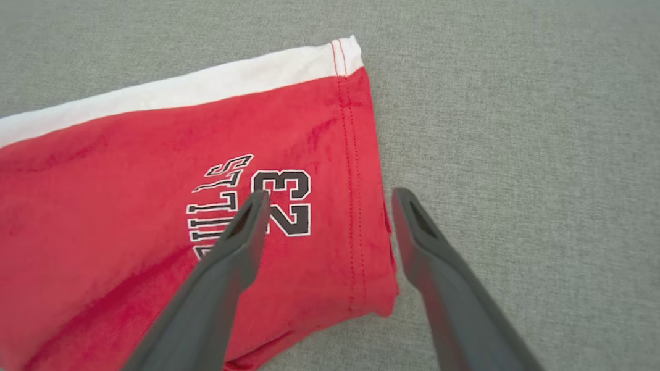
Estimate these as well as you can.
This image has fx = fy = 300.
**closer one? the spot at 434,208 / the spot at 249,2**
the spot at 434,208

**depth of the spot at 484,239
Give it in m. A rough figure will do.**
0.16 m

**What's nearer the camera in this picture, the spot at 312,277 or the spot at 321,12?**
the spot at 312,277

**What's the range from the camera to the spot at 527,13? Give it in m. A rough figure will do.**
0.21 m

